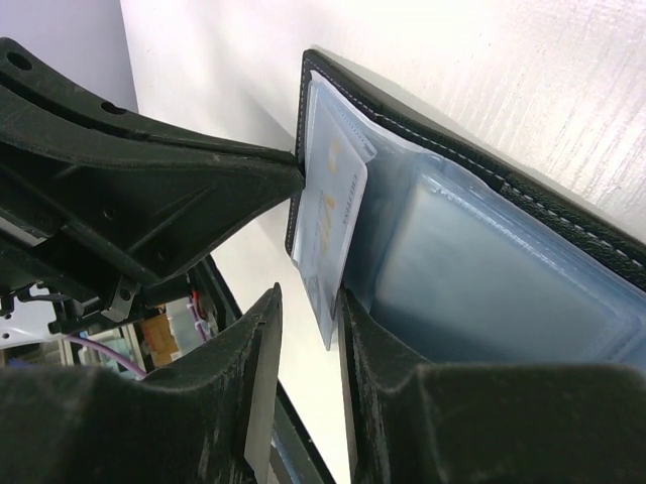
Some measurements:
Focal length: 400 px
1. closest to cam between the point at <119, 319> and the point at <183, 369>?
The point at <183, 369> is closest.
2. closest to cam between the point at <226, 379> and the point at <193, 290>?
The point at <226, 379> is closest.
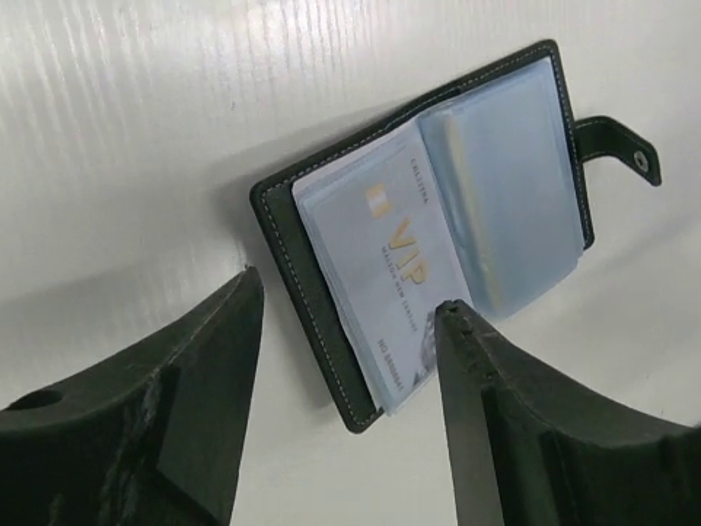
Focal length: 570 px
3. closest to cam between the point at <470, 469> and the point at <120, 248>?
The point at <470, 469> is closest.
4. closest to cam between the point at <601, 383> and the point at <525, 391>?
The point at <525, 391> is closest.
